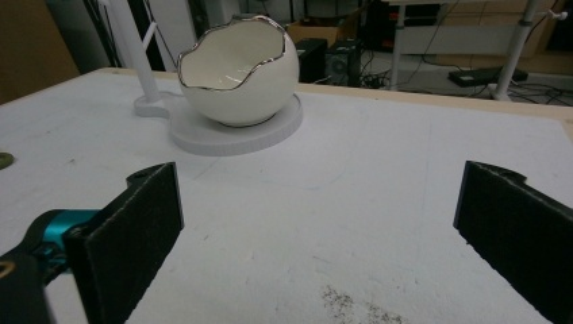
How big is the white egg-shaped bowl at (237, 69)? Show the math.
Physical span ~ 12.3 cm
Edge pixels: (188, 99), (293, 47)
Apparent span = sqrt((293 - 188)**2 + (99 - 47)**2) = 117 px
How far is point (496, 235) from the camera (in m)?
0.08
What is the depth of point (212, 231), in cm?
22.9
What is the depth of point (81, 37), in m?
1.90
